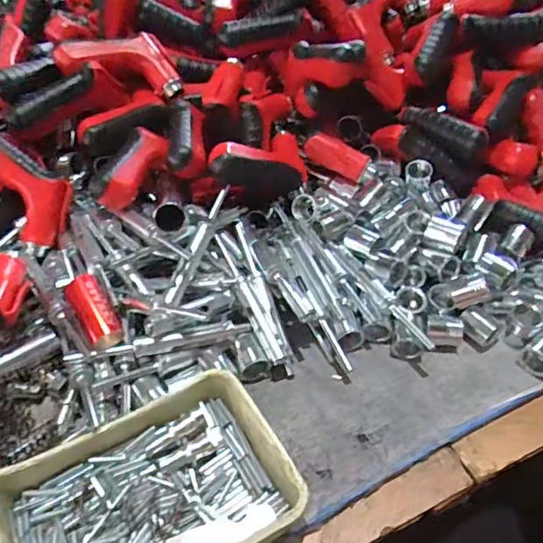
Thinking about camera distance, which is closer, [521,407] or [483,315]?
[521,407]

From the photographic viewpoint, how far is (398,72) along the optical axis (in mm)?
625

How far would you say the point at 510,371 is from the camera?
0.480 meters

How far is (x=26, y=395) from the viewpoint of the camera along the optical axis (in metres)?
0.446

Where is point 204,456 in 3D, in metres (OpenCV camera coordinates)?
(-0.051, 0.142, 0.396)

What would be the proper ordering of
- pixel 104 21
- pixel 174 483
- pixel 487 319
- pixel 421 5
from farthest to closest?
pixel 421 5, pixel 104 21, pixel 487 319, pixel 174 483

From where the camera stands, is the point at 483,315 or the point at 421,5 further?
the point at 421,5

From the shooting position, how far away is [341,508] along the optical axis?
15.09 inches

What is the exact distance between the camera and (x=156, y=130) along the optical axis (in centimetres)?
57.2

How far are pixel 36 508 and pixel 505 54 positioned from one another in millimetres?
728

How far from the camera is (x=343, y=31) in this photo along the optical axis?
2.117ft

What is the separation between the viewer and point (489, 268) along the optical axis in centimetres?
50.6

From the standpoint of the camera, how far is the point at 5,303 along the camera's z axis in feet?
1.390

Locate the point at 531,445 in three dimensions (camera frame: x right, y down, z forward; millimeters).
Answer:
(218, 146, 433)

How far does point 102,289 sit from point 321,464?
245 millimetres

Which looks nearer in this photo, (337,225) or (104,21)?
(337,225)

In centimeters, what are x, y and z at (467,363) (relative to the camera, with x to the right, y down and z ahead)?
(18.5, 8.7, 48.6)

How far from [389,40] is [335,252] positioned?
29.8 centimetres

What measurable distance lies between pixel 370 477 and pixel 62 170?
44.3 centimetres

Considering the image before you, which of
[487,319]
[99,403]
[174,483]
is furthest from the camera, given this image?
[487,319]

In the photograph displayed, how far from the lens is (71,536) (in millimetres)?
366

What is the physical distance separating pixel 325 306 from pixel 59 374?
0.818 ft

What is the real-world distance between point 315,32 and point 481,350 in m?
0.449
